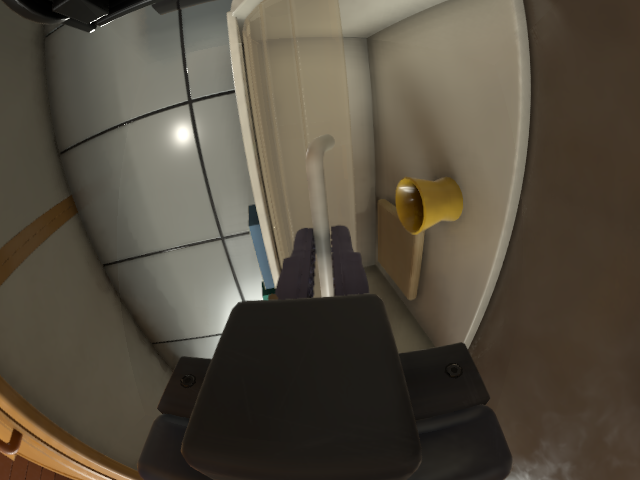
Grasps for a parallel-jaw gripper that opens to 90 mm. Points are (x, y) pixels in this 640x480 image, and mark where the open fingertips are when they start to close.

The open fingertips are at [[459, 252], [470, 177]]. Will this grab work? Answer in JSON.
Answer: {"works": false, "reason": "slips"}

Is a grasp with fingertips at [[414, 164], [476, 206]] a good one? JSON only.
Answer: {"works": false, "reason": "blocked"}

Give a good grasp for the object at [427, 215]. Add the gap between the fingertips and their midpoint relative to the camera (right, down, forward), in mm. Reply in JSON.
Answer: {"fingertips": [[435, 152], [435, 243]], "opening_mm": 82, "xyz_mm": [101, -35, 206]}

